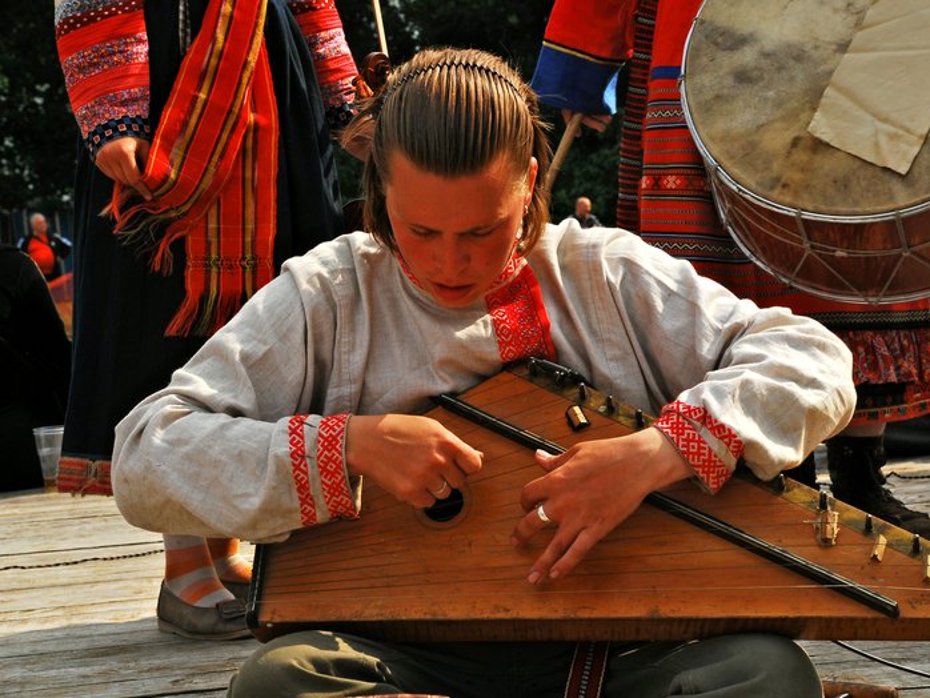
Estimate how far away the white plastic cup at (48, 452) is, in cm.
455.5
